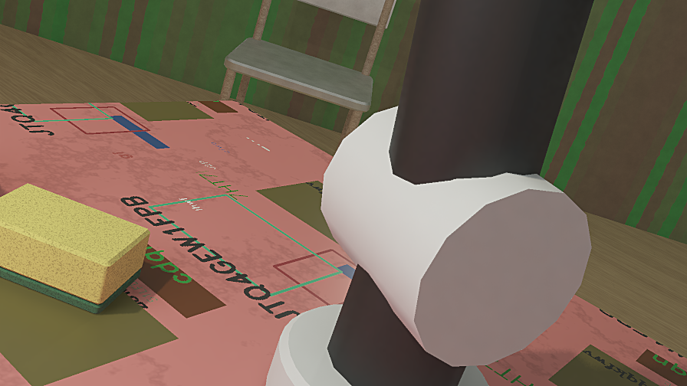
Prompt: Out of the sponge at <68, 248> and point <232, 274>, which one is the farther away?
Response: point <232, 274>

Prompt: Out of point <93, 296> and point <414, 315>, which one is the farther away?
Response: point <93, 296>

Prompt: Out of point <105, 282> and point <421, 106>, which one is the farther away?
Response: point <105, 282>

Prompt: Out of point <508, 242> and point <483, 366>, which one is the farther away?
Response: point <483, 366>

